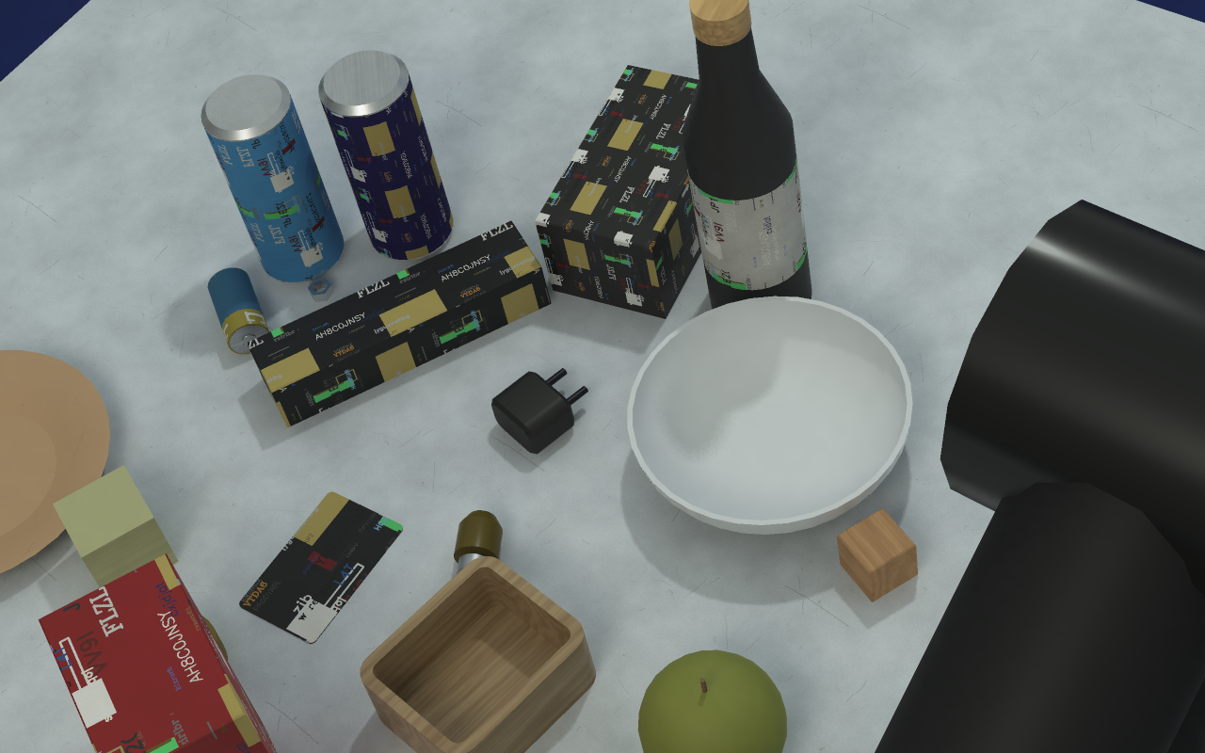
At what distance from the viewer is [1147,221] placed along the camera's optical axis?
123.8 cm

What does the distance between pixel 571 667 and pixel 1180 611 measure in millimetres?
508

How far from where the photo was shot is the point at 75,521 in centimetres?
116.5

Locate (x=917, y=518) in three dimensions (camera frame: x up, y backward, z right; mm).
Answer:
(-76, -1137, 169)

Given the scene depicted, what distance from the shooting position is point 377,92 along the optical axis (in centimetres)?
120.8

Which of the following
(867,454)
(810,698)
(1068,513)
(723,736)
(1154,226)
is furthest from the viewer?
(1154,226)

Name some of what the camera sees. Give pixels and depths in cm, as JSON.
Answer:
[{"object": "tray", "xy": [479, 665], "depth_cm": 111.8}, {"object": "cube", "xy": [877, 554], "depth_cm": 109.2}]

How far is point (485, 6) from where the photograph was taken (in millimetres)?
1442

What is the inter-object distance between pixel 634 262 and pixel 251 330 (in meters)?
0.24

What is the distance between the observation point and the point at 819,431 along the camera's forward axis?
1176 mm

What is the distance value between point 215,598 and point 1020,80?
585 mm

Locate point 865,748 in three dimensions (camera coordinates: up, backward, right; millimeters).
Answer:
(-185, -1058, 131)

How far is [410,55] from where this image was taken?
1.42 meters

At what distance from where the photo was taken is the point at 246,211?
1.26 meters

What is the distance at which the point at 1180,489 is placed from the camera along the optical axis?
59.7 centimetres

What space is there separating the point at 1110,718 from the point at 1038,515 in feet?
0.20

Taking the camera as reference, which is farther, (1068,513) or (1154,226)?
(1154,226)

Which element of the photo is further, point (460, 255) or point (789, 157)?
point (460, 255)
